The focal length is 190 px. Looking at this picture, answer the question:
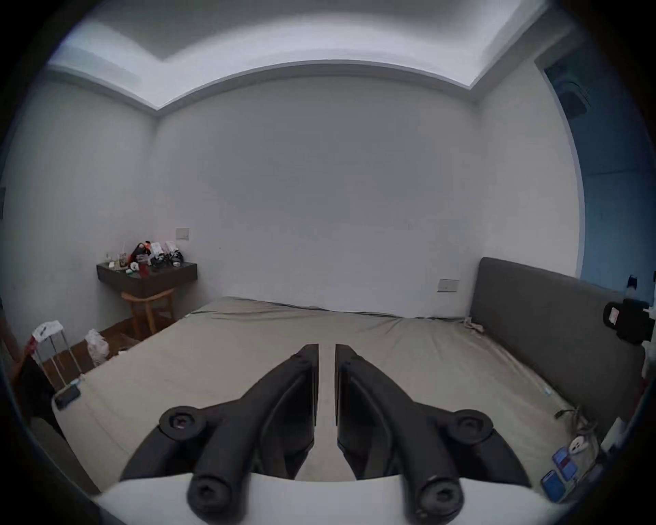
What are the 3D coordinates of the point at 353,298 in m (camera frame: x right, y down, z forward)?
(0.179, 0.244, 1.336)

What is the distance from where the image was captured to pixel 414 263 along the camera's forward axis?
49.88 inches

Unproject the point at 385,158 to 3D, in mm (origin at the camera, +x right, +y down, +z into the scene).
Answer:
(392, -724, 1176)

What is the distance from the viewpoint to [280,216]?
4.248ft

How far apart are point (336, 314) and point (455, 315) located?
3.118 ft

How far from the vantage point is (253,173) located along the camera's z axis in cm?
126.3

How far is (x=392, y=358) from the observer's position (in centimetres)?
82.2

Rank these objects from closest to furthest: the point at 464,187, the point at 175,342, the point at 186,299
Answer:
1. the point at 175,342
2. the point at 464,187
3. the point at 186,299

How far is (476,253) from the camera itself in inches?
47.44

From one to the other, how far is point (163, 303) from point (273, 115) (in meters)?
1.740

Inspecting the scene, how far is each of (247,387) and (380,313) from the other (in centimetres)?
102.2

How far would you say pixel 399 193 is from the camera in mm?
1206

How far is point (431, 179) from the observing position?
116.8 centimetres

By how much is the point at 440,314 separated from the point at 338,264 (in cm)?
88.1

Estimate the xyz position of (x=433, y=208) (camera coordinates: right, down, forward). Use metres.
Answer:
(0.732, -0.382, 1.198)

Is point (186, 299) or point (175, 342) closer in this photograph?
point (175, 342)

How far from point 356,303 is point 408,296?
0.380m

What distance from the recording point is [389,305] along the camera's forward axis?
1.324m

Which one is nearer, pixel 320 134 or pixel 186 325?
pixel 186 325

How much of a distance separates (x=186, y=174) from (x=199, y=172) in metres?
0.160

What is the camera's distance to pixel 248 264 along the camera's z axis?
4.481ft

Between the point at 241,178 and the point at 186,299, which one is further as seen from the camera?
the point at 186,299

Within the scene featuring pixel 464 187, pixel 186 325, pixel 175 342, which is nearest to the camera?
pixel 175 342
